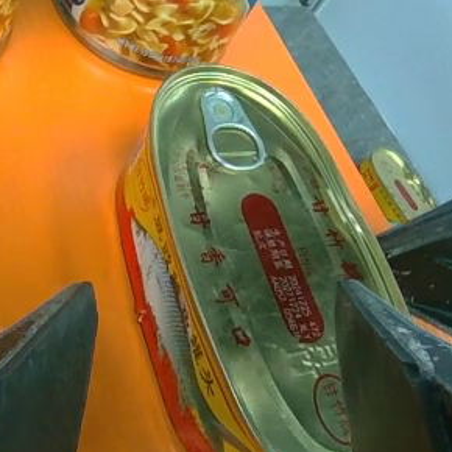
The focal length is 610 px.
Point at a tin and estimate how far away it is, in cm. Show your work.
Pixel: (245, 231)
Edge pixels: (144, 333), (382, 257)
Size in the image = √((382 - 144)² + (333 - 257)²) = 250 px
Real size ≈ 7.8 cm
Depth = focal length × real size / size in the image = 610 × 7.8 / 250 = 19.0 cm
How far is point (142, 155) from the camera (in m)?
0.19
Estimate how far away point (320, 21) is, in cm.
105.2
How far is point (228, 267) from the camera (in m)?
0.17
